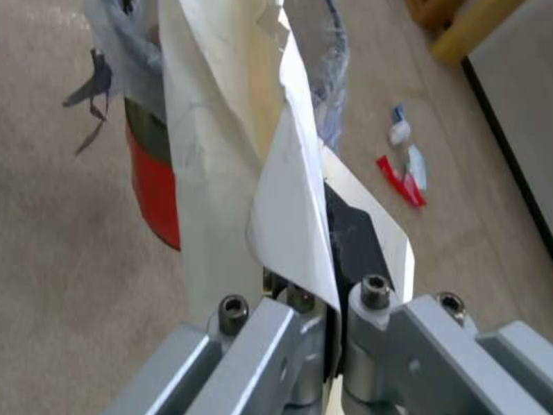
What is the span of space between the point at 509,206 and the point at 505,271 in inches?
16.78

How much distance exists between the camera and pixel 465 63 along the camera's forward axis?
6.570 ft

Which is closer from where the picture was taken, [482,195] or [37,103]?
[37,103]

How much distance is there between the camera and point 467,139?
5.510 feet

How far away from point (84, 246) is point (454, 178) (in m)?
1.405

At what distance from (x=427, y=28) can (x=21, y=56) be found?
1.941 metres

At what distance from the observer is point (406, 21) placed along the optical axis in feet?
5.662

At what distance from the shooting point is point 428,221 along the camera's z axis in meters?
1.190

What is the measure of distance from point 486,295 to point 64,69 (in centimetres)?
142.6

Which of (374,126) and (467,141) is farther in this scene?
(467,141)

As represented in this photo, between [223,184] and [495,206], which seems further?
[495,206]

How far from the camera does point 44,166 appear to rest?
0.539 metres

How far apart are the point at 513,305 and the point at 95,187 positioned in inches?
61.28

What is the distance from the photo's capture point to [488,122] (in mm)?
1965

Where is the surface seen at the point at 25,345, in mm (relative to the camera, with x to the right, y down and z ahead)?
(-332, 137, 454)

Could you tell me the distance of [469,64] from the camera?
1.989 meters

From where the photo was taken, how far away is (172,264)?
605mm

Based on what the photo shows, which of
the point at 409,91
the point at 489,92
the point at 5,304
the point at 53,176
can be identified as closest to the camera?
the point at 5,304

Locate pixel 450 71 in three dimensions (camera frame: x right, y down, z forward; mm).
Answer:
(995, -585, 1885)

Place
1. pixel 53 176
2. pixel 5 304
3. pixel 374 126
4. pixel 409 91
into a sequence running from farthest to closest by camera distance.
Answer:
pixel 409 91 > pixel 374 126 > pixel 53 176 > pixel 5 304

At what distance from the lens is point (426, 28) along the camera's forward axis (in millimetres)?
1886

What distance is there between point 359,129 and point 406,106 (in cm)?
40.0

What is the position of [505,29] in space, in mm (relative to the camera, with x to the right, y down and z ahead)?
(1295, -755, 1852)
